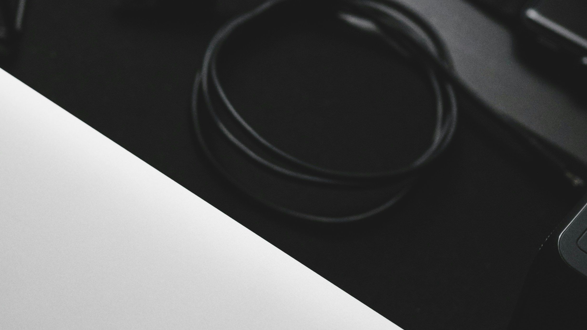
Operator: Range to the coiled black cable at (355,17)? Use meters. A rough figure will do. Return JSON.
Robot: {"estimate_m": 0.49}
